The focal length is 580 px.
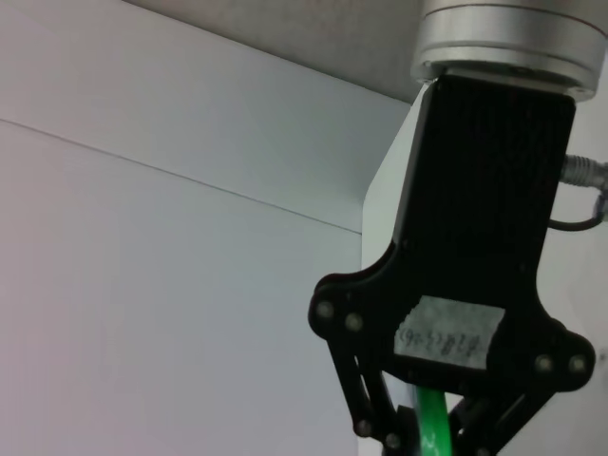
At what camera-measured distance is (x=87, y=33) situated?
861 mm

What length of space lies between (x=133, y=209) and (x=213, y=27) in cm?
46.3

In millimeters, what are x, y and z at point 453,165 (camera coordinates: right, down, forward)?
(53, -22, 196)

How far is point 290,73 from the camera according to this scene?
993mm

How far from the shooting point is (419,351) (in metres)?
0.208

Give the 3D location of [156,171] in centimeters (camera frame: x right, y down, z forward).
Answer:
(-17.4, -7.3, 71.4)

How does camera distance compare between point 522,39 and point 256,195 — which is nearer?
point 522,39

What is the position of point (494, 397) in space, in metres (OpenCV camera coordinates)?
(0.071, 0.061, 0.211)

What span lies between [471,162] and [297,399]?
0.418 metres

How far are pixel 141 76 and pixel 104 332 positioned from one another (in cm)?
43.5

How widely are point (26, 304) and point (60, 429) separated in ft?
0.411

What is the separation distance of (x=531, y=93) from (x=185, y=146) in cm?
62.3

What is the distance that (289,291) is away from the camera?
65.8cm

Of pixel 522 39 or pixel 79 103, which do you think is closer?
pixel 522 39

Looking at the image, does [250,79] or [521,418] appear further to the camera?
[250,79]

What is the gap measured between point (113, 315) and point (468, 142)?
44.5 cm

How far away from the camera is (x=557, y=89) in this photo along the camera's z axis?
0.623 ft

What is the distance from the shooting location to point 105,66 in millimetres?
824

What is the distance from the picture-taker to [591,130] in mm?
359

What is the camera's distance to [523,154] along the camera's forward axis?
193 millimetres

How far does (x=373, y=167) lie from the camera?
34.99 inches

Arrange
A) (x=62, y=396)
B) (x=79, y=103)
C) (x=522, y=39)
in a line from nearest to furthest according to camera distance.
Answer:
1. (x=522, y=39)
2. (x=62, y=396)
3. (x=79, y=103)

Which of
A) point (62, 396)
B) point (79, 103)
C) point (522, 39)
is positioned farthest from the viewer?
point (79, 103)
